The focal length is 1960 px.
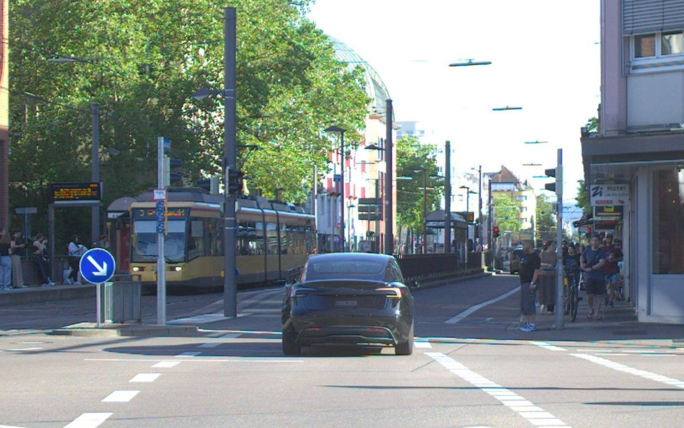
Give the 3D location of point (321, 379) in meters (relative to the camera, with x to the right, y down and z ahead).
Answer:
(-0.25, 1.98, 23.68)

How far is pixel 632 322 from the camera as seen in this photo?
42.6 m

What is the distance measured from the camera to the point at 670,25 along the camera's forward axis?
125 feet

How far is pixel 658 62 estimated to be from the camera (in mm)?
39076

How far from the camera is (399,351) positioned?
26.3 meters

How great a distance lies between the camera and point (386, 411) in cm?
1793

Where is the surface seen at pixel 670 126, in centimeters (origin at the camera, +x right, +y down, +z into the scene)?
(643, -170, 3824)

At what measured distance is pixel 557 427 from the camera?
15.8 metres

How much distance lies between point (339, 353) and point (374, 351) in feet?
1.70

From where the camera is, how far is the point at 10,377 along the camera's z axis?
2374 cm

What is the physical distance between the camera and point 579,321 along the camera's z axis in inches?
1488

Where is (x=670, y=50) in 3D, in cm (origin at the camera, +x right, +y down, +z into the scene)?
(659, -325, 3920)

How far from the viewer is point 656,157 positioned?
124 ft
